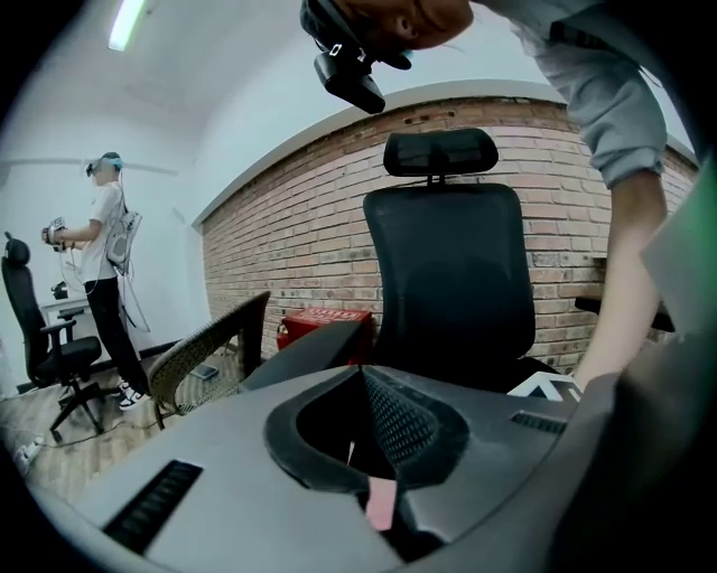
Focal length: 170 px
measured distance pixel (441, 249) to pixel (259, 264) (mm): 1182
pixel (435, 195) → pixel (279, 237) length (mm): 913
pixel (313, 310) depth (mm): 863
